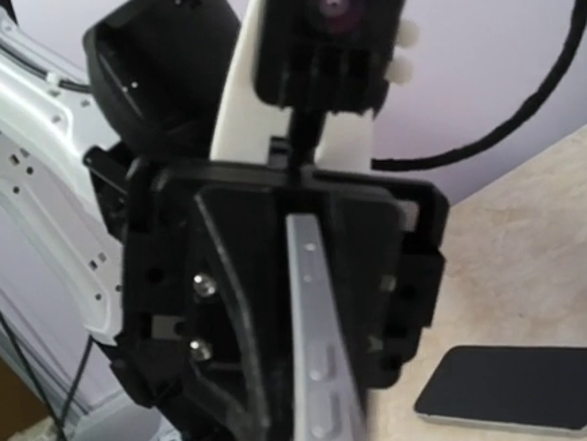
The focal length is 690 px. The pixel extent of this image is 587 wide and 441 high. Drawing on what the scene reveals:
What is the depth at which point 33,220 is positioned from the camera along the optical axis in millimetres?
524

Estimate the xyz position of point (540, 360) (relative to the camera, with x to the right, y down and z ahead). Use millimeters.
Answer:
(169, 96, 448)

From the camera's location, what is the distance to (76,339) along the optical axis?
85.5 centimetres

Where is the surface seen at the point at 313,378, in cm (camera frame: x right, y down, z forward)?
(0.3, 2.3, 10.0)

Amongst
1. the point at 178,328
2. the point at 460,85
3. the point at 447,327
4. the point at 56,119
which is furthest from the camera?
the point at 460,85

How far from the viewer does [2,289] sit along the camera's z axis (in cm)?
83.0

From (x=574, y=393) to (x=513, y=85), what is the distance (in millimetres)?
444

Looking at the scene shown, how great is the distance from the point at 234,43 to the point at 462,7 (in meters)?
0.530

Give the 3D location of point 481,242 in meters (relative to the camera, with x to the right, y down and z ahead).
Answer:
(0.183, 0.021, 0.658)

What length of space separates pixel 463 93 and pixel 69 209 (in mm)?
451

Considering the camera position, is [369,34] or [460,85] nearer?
[369,34]

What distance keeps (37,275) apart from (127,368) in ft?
1.027

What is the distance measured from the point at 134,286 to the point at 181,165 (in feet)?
0.135

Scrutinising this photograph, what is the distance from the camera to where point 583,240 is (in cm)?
55.2

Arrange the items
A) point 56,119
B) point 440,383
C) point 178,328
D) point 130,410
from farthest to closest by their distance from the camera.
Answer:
point 130,410
point 440,383
point 56,119
point 178,328

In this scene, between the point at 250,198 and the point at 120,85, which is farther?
the point at 120,85

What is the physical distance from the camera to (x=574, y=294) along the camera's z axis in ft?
1.646

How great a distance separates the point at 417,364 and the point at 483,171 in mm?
317

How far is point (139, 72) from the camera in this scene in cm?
25.4

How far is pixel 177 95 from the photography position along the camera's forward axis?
25.7cm

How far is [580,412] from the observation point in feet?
1.276

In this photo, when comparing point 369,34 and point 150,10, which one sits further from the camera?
point 150,10

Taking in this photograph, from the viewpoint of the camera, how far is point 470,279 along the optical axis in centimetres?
61.3
